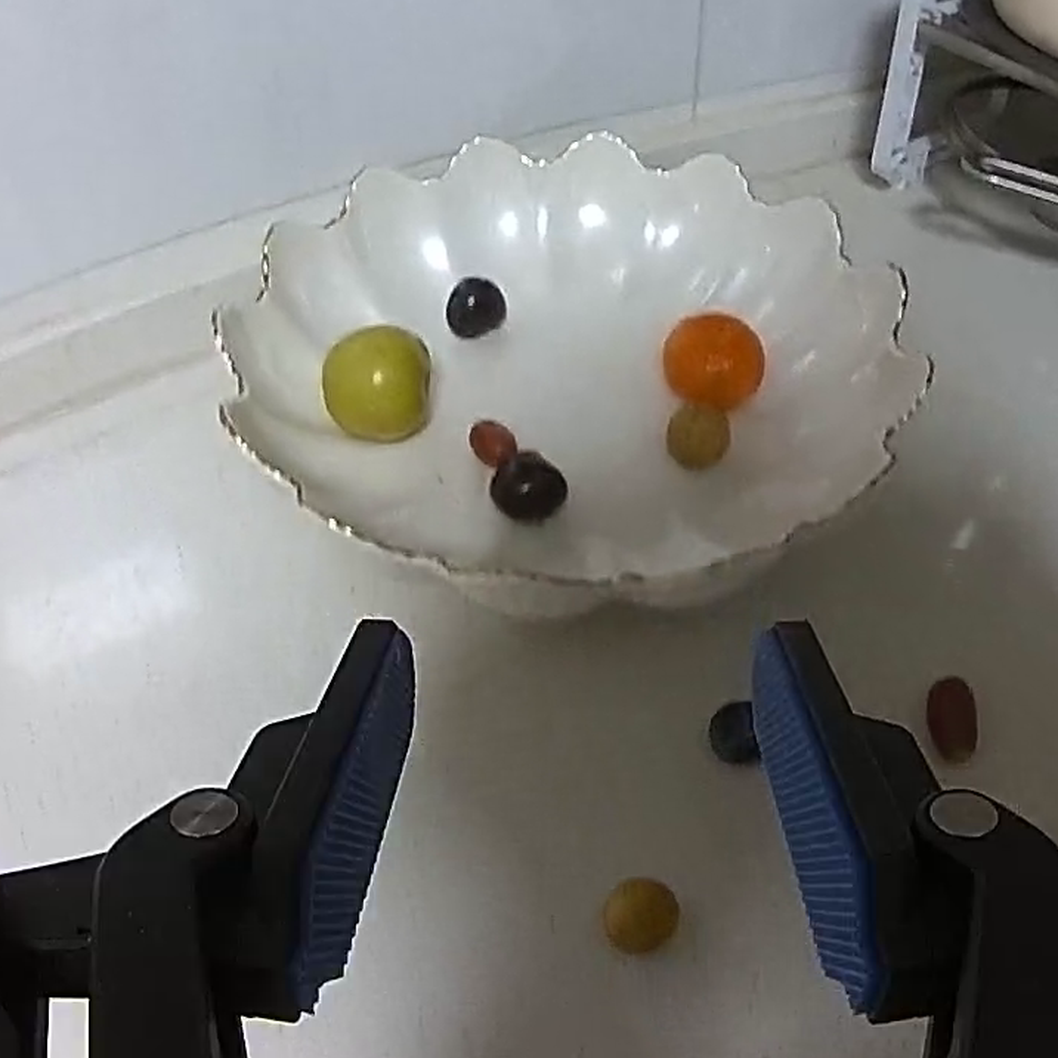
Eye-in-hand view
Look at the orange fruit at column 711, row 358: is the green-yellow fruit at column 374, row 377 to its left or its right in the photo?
left
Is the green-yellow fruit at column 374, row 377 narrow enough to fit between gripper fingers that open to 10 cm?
yes
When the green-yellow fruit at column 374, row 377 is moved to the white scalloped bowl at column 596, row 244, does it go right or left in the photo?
right
